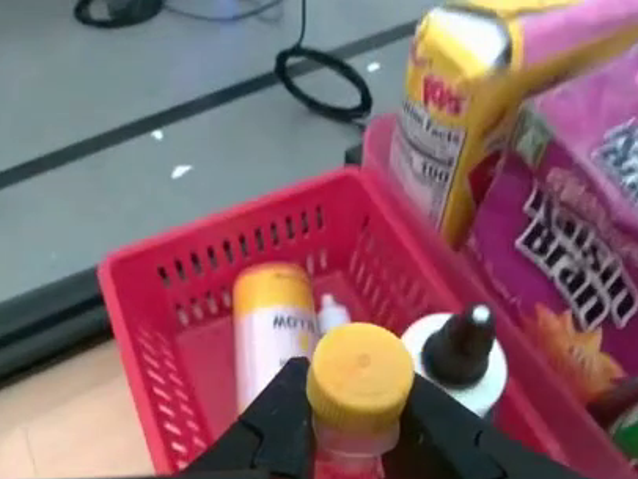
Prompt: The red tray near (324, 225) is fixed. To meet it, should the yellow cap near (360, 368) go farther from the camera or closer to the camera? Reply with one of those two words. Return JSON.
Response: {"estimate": "farther"}

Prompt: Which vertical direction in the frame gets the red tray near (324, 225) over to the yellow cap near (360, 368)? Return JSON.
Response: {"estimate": "down"}

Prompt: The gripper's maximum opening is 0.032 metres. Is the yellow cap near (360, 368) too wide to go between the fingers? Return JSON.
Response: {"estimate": false}

